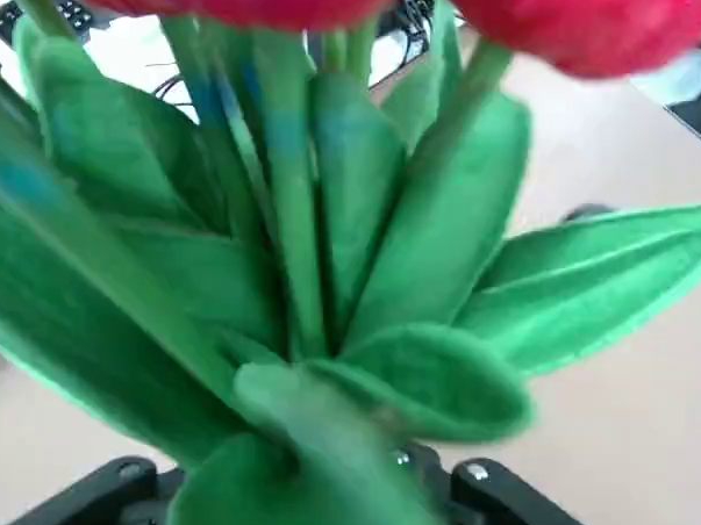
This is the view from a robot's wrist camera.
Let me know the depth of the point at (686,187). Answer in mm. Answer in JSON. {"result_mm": 751}
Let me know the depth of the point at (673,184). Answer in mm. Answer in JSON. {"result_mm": 750}
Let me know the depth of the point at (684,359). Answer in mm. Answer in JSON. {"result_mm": 645}
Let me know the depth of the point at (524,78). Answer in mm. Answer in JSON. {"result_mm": 802}
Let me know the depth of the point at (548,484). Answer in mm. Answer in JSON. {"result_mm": 571}
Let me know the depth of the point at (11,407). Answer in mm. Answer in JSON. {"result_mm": 539}
